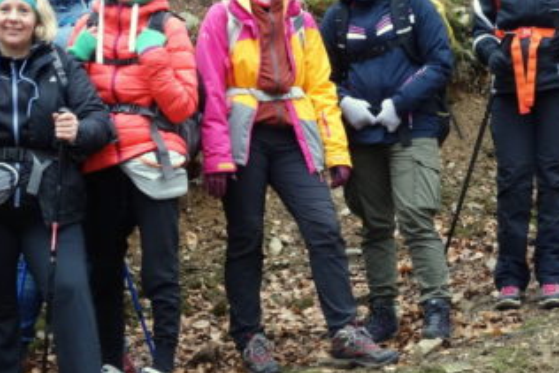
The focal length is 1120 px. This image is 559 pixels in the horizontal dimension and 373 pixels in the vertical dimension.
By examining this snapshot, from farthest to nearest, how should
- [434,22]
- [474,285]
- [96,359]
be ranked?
[474,285] > [434,22] > [96,359]

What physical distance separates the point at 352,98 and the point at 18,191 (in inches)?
78.3

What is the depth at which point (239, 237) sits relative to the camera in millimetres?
5905

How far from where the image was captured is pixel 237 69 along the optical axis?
5.87 m

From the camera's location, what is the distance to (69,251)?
5268mm

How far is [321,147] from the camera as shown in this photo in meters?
5.97

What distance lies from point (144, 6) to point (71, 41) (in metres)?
0.42

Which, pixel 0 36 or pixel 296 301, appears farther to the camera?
pixel 296 301

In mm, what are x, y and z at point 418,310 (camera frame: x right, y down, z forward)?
(864, 766, 7069)

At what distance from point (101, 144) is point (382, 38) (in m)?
1.81

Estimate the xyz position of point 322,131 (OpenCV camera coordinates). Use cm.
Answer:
(23, -29, 599)

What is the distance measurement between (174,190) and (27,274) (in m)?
1.22

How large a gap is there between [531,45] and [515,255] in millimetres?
1254

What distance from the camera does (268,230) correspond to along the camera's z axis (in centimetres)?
829

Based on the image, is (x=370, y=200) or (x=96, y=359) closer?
(x=96, y=359)

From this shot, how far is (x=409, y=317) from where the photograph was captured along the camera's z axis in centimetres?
695

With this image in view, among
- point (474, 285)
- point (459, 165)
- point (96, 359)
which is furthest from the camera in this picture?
point (459, 165)

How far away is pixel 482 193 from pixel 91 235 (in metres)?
4.28

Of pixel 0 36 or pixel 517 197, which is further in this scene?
pixel 517 197

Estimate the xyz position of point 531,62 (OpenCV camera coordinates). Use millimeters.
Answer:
(1408, -692, 6242)

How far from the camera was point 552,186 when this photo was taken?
6.42m

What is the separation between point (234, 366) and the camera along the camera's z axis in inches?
250

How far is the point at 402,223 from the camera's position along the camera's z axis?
6.24m
